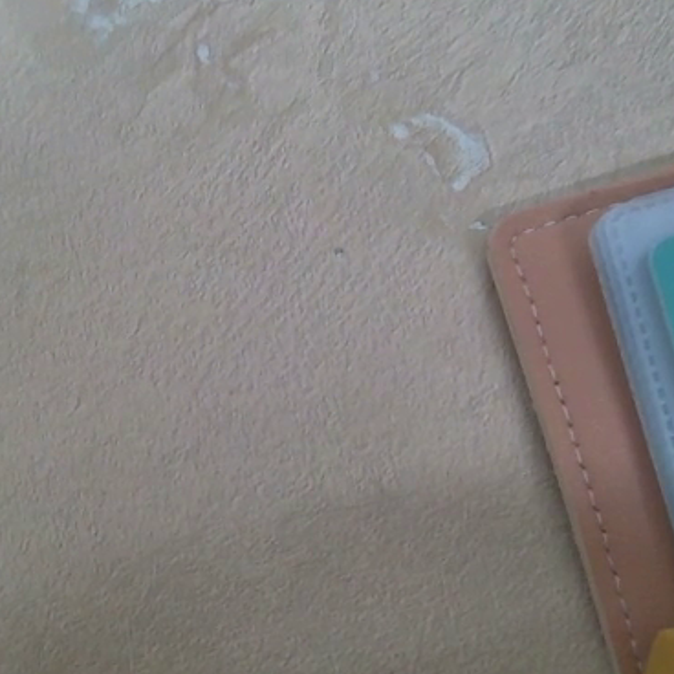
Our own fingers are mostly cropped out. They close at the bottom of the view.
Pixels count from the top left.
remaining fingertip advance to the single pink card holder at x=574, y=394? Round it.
Approx. 2 cm.
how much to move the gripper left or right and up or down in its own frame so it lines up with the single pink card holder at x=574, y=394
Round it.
4 cm right / 3 cm up.
